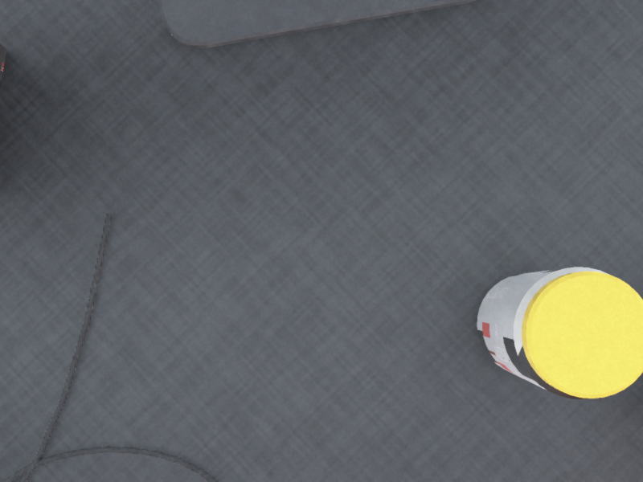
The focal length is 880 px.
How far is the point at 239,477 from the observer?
55.2 centimetres

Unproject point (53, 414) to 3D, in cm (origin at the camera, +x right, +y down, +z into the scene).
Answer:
(-16.9, 10.9, 55.6)

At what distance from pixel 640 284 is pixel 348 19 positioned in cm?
24.8

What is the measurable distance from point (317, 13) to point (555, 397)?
0.933 feet

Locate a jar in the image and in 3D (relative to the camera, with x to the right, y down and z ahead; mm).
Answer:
(565,331), at (112, 41, 402)

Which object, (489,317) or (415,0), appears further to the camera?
(415,0)

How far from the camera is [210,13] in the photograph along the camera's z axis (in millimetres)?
561

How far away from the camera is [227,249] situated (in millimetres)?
561

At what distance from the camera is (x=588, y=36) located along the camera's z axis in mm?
561

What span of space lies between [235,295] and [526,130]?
0.212m

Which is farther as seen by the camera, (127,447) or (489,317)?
(127,447)

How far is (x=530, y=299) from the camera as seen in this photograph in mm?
421

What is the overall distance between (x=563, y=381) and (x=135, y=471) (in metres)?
0.286

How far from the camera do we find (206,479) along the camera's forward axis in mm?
549

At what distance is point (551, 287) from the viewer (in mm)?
404

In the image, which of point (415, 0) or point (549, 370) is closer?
point (549, 370)

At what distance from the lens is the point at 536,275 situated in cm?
45.0

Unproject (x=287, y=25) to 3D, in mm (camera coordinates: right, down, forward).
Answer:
(-22, -137, 558)
